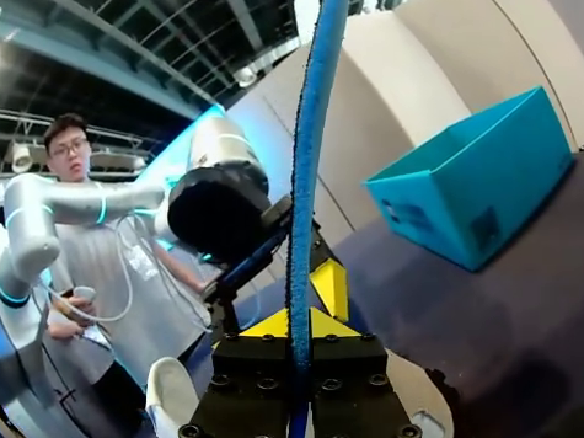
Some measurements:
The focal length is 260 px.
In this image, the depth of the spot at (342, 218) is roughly 1.9 metres.
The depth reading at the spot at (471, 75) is 1.4 metres.
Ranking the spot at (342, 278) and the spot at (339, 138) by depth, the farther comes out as the spot at (339, 138).
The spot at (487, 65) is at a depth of 1.3 metres.
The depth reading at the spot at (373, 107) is 1.5 metres.
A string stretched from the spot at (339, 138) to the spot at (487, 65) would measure 1.4 metres.
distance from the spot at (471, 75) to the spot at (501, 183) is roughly 1.9 metres
